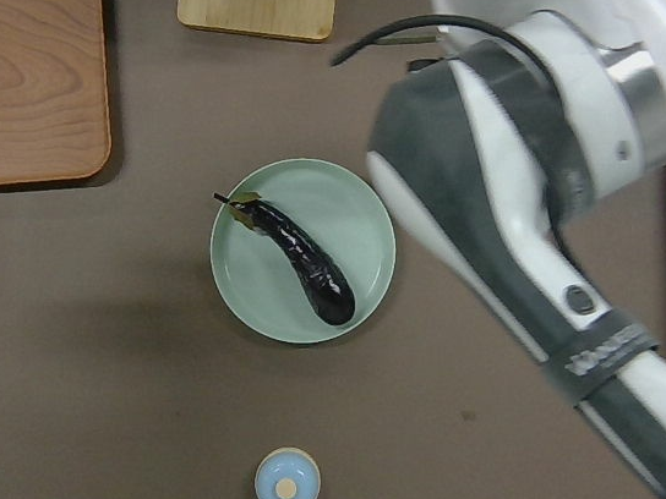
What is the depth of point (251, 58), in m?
0.87
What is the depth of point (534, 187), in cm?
38.4
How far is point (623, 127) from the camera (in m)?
0.38
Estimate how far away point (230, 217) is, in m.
0.85
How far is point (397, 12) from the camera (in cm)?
87.8
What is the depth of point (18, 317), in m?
0.84
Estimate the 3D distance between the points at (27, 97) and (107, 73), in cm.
8.4
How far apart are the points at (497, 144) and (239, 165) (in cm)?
49.9
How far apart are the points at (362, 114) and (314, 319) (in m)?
0.22
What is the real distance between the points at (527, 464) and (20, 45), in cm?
66.6
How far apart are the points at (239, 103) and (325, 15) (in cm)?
12.7
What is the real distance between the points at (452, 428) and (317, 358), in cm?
15.1
